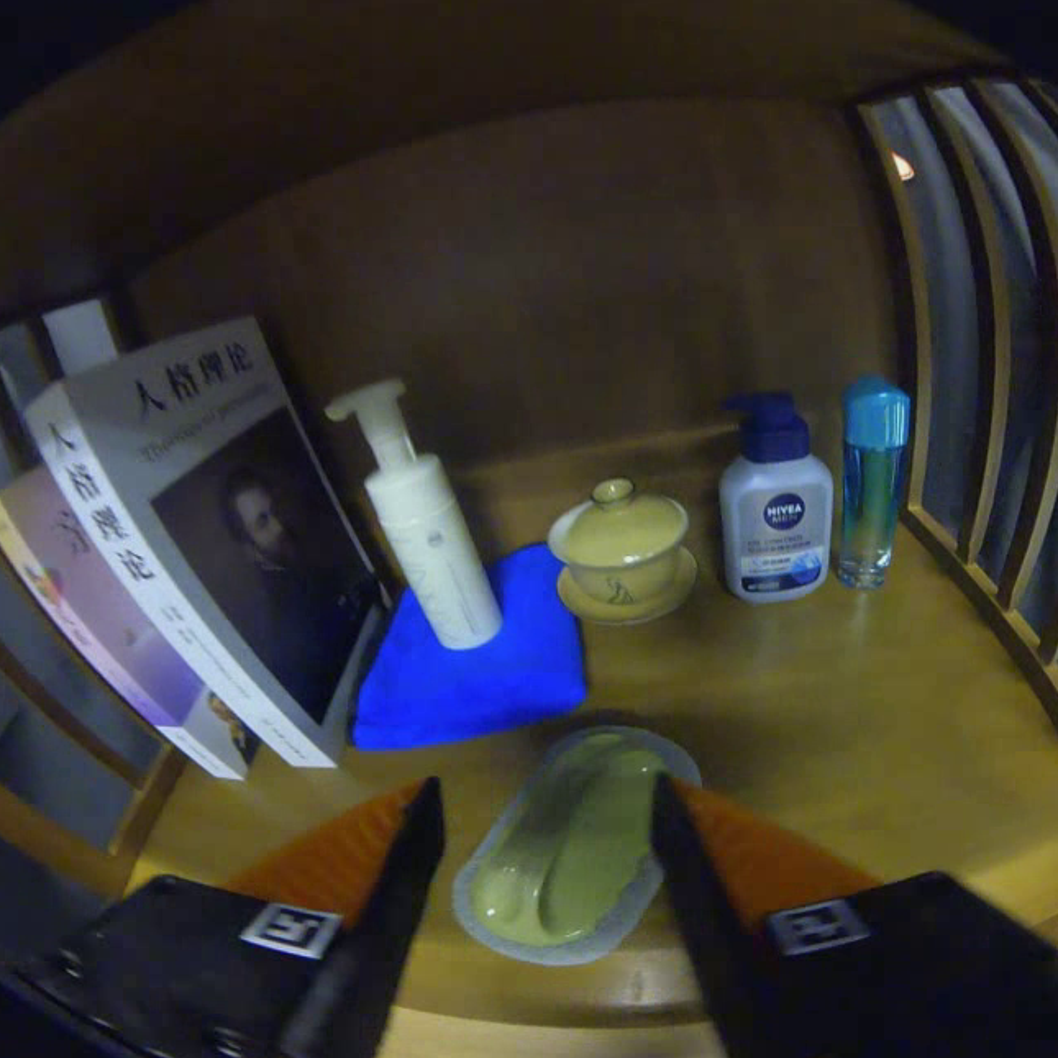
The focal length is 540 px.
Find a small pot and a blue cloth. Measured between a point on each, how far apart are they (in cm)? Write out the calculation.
Small pot: at (619, 532), depth ≈ 28.9 cm
Blue cloth: at (445, 696), depth ≈ 27.4 cm
Gap across the image ≈ 13.6 cm
Depth gap = 28.9 − 27.4 = 1.5 cm
Distance = √(gap across the image² + depth gap²) = √(13.6² + 1.5²) = 13.7 cm
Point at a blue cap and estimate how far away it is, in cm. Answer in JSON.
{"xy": [875, 401], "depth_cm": 21.5}
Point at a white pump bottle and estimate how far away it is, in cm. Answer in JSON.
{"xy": [407, 483], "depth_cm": 25.5}
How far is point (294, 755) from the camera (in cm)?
26.5
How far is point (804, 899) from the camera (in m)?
0.074
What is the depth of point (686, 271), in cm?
26.0
